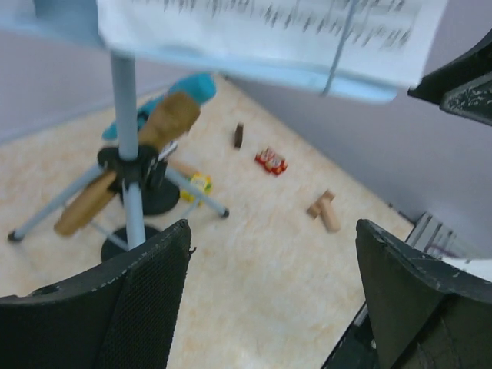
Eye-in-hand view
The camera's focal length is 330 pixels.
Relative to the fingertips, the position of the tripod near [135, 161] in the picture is higher.
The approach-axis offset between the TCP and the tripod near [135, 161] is 16.2 cm.
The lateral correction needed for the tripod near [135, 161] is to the left.
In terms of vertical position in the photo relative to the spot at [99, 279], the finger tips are further up.
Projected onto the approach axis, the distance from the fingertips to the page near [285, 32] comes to 12.6 cm.
